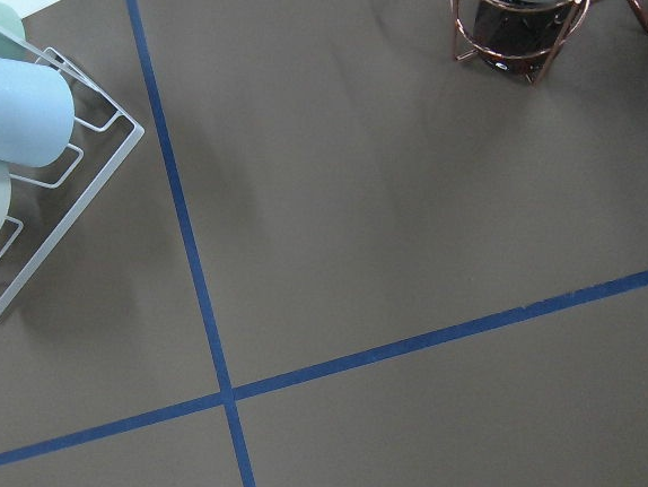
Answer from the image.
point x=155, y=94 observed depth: 18.1 inches
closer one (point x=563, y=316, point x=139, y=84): Point x=563, y=316
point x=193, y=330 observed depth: 16.8 inches
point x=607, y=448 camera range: 14.0 inches
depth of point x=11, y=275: 18.5 inches
